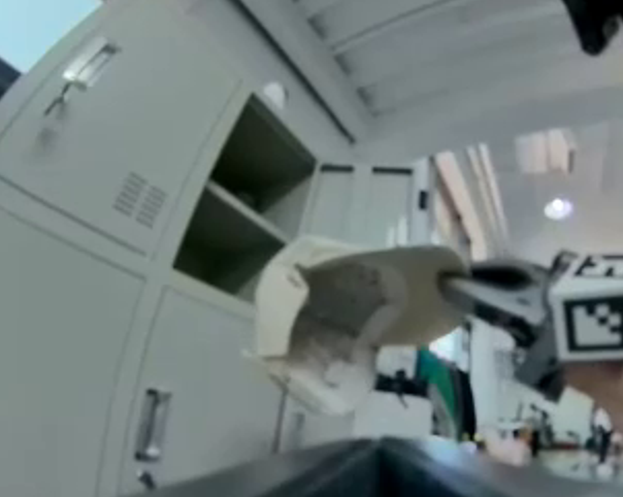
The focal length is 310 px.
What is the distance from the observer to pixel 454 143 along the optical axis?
5.367 ft

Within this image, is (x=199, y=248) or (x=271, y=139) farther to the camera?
(x=199, y=248)

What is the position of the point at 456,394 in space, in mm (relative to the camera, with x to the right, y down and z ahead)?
(1114, 1148, 2083)

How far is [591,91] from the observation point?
105.7cm

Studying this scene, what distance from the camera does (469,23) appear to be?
1.262 m

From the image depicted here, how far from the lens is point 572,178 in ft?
12.843

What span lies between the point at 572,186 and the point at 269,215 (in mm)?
5474

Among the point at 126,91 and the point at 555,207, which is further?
the point at 555,207

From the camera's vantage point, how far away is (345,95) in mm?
1693

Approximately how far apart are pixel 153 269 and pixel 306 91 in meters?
1.486

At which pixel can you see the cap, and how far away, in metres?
(343, 312), 0.379 metres

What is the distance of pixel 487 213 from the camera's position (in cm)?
482.8

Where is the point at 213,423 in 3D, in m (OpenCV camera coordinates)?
(-0.173, 0.286, 0.473)

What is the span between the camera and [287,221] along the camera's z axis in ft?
2.666

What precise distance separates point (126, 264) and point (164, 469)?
30.3 centimetres

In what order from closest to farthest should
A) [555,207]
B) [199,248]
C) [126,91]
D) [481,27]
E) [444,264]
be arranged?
[444,264]
[126,91]
[199,248]
[481,27]
[555,207]

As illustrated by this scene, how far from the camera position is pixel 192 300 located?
1.627ft

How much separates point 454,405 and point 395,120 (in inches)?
82.55
